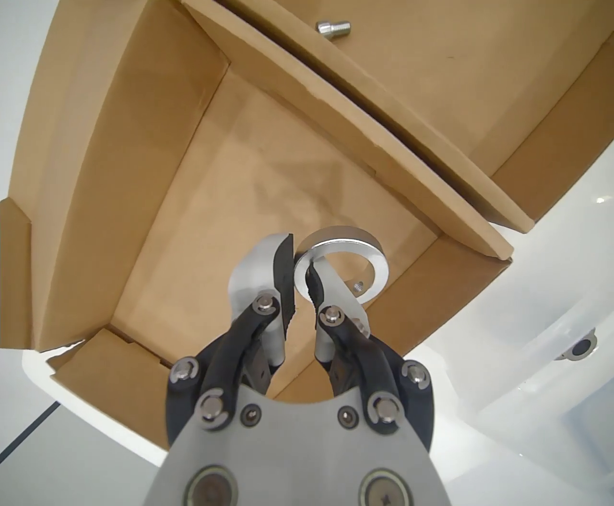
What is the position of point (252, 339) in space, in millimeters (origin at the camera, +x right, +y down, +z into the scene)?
(-15, 28, 75)

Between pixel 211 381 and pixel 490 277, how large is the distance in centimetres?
14.7

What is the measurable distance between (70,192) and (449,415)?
0.40 meters

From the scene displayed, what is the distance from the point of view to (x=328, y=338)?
82mm

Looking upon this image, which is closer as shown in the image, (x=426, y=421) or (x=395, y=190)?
(x=426, y=421)

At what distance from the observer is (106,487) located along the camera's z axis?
421 mm

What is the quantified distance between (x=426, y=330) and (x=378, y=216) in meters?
0.09

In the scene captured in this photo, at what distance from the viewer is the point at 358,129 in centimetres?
10.6

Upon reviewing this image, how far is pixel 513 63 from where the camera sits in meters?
0.14

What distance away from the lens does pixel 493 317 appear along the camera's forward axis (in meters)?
0.20

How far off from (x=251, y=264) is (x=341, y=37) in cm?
16.5

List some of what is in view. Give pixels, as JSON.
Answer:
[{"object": "metal ring", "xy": [375, 273]}]

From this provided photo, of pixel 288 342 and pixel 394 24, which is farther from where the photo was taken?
pixel 288 342

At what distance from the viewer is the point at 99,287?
8.02 inches

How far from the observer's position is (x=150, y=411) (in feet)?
0.72

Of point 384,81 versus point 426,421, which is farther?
point 384,81

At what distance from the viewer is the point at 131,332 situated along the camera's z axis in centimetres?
25.0

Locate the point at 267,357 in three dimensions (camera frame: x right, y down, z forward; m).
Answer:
(-0.012, 0.038, 0.085)
